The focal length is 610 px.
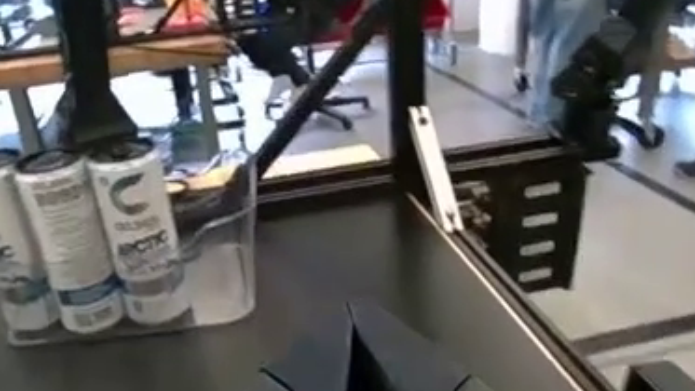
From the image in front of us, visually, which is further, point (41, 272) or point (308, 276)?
point (308, 276)

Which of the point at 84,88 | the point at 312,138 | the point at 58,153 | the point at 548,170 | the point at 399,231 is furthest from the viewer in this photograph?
the point at 312,138

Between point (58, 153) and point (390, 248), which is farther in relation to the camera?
point (390, 248)

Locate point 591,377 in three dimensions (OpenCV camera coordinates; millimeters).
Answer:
(174, 131, 443)

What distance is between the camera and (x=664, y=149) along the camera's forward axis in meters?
3.244

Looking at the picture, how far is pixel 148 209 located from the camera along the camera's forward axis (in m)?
0.473

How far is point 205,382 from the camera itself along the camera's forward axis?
0.461 meters

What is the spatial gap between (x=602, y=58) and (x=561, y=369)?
16.94 inches

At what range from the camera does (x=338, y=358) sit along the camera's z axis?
0.078m

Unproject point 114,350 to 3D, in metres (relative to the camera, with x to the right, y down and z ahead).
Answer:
(-0.203, 0.135, 0.502)

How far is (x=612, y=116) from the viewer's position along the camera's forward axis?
786mm

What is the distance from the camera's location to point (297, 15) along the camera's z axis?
7.697 ft

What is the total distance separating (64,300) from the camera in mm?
490

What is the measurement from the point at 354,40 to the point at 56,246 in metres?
0.379

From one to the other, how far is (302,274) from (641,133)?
312.7 cm

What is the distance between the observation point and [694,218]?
8.396 ft

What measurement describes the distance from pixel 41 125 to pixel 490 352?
6.360ft

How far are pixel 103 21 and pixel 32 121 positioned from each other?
162.3cm

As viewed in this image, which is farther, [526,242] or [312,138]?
[312,138]

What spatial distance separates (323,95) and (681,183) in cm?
266.4

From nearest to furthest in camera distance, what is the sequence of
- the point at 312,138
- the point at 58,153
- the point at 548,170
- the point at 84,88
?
the point at 58,153, the point at 84,88, the point at 548,170, the point at 312,138

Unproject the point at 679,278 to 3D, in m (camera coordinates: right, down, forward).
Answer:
(1.131, 0.287, 2.156)

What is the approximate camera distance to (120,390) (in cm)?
45.6
